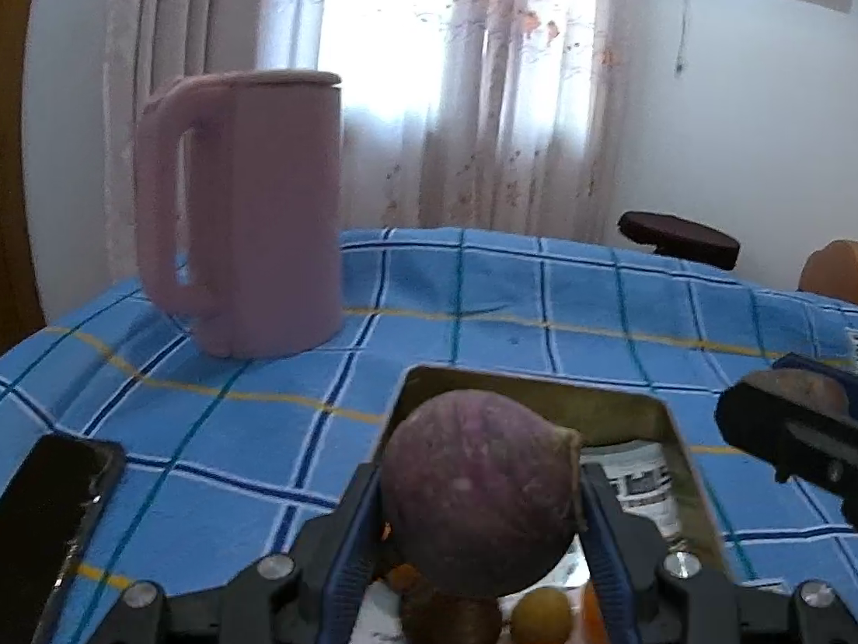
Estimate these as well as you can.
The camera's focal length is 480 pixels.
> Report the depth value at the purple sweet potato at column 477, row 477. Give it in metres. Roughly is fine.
~0.09 metres
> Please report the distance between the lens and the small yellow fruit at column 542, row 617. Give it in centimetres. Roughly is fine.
~15 centimetres
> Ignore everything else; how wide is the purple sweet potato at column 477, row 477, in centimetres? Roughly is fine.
~4 centimetres
